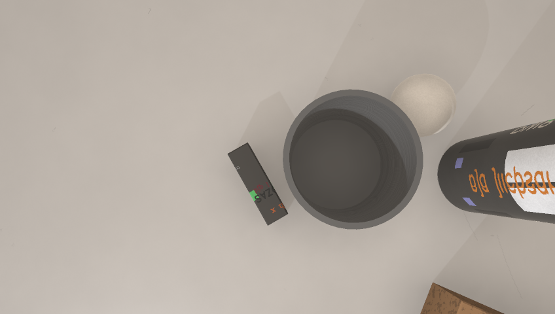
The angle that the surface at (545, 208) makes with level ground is 90 degrees.
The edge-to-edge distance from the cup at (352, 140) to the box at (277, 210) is 1.0cm.
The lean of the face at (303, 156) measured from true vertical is 90 degrees.
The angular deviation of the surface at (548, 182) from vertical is 0 degrees.
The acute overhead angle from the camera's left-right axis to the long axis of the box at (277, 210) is 60 degrees.
